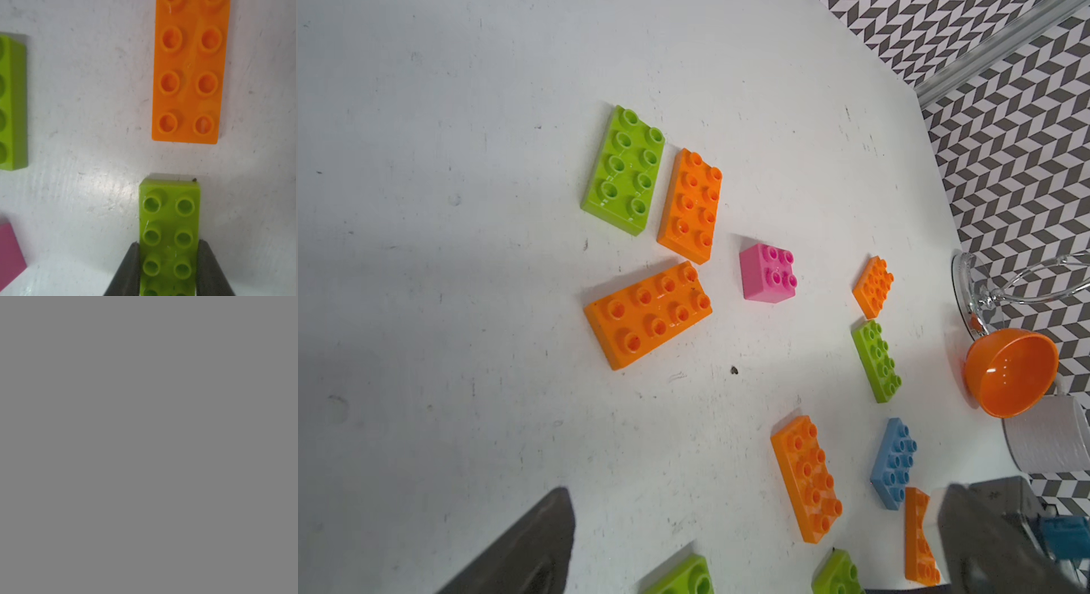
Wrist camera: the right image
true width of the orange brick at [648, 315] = 3.2 cm
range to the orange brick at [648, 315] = 19.2 cm
